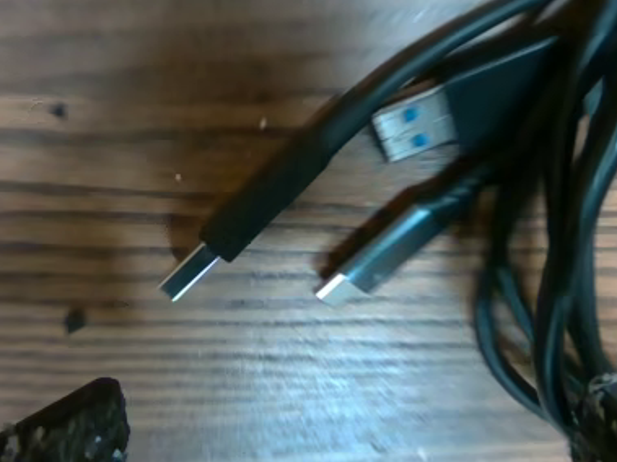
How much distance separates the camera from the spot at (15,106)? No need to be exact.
Around 10cm
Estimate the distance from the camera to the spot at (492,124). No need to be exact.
Around 10cm
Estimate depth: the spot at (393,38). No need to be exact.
Around 10cm
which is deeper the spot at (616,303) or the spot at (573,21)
The spot at (616,303)
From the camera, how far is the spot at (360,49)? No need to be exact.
Around 10cm
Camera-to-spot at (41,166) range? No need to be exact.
Around 10cm
